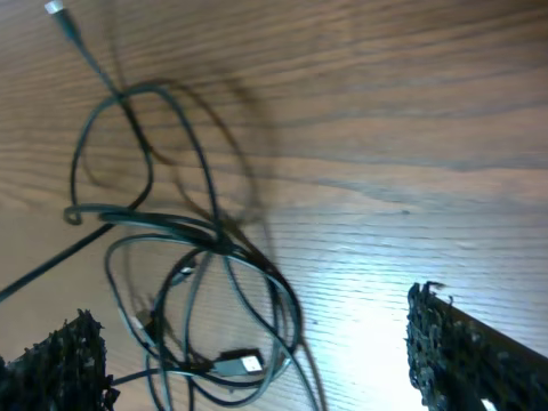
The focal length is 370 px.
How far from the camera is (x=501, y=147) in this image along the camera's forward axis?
7.11 inches

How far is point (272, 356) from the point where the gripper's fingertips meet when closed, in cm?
18.1

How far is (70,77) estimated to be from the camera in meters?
0.302

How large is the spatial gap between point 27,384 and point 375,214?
18.2 centimetres

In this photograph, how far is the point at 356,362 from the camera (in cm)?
23.7

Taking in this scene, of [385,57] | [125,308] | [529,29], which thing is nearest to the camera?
[529,29]

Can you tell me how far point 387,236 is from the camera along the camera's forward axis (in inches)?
8.35

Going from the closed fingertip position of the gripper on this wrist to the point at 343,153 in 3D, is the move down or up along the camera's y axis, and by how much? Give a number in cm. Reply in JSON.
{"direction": "up", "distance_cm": 6.4}

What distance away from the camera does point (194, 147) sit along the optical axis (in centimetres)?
25.8

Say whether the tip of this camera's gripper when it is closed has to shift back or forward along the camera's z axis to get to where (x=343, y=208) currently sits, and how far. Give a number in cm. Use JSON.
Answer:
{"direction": "forward", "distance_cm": 12.5}

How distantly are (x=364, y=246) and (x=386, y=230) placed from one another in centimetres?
1.6

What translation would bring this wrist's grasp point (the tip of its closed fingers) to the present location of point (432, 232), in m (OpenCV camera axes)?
(0.091, -0.020, 0.107)

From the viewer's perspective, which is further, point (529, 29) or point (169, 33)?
point (169, 33)

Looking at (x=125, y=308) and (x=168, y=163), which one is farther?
(x=125, y=308)

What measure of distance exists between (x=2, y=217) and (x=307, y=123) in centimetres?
38.4

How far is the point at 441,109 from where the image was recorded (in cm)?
18.8

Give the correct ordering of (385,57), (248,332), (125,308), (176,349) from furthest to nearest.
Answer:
(125,308) > (176,349) > (248,332) > (385,57)

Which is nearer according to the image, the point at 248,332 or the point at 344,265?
the point at 344,265

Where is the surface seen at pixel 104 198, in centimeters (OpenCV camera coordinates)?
(-14.9, -0.6, 31.3)

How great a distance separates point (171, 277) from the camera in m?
0.294

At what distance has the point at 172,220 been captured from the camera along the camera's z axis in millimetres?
281

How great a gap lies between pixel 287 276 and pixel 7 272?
377 millimetres

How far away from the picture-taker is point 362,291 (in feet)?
0.739

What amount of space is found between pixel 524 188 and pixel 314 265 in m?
0.115

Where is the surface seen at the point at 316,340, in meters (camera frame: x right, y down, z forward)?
(0.028, 0.089, 0.246)

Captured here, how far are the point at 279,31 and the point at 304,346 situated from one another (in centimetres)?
20.0

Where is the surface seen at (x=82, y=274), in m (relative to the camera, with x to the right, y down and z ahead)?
(-0.189, 0.068, 0.351)
